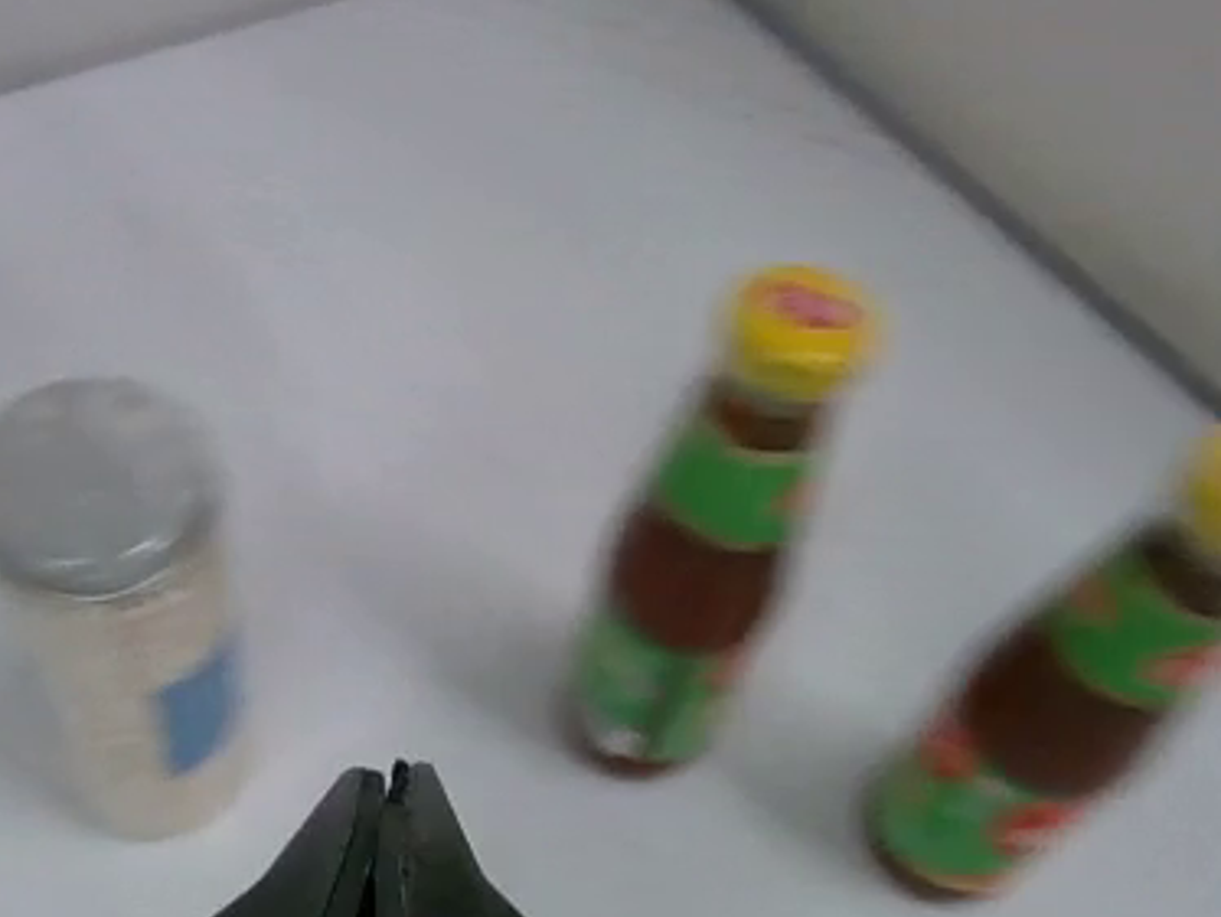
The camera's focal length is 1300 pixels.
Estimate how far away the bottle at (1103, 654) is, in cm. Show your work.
Real size ≈ 4.1 cm
Edge pixels: (1050, 600), (1165, 716)
Size in pixels = sqrt((1165 - 1050)^2 + (716 - 600)^2) = 163 px
Depth = focal length * real size / size in pixels = 1300 * 4.1 / 163 = 32.7 cm
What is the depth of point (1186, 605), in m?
0.290
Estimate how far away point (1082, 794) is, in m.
0.346
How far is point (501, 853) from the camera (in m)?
0.420
